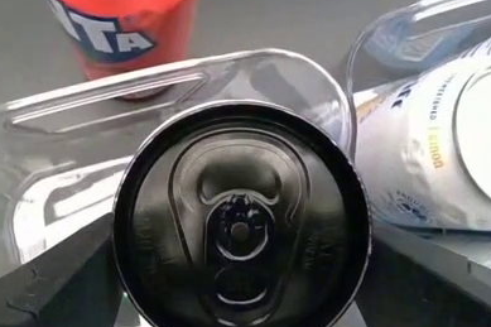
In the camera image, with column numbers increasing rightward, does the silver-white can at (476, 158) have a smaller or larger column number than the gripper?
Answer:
larger
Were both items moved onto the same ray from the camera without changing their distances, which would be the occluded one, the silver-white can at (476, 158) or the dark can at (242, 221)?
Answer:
the silver-white can
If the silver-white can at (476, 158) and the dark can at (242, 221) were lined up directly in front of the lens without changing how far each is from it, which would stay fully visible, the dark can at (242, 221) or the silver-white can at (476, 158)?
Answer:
the dark can
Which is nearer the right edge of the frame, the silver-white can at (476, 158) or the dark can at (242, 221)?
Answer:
the silver-white can
